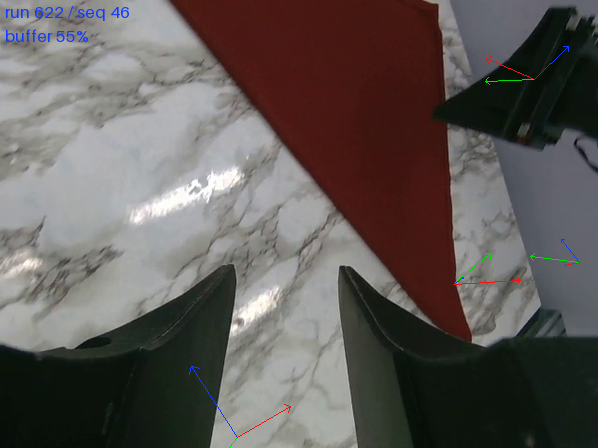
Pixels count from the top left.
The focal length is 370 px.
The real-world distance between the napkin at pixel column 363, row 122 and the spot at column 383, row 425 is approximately 0.399 m.
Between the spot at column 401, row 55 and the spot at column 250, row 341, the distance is 0.398 m.
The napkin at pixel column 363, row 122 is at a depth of 0.431 m.
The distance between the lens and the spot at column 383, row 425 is 0.071 m.
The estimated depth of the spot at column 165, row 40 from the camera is 0.317 m.
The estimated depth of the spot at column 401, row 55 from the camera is 0.474 m.
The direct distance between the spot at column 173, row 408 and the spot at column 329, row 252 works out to 0.323 m.
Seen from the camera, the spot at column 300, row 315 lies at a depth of 0.373 m.
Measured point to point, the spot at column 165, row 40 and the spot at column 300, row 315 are 0.285 m apart.
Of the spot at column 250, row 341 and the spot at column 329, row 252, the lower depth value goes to the spot at column 250, row 341.
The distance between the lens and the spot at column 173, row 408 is 0.079 m.
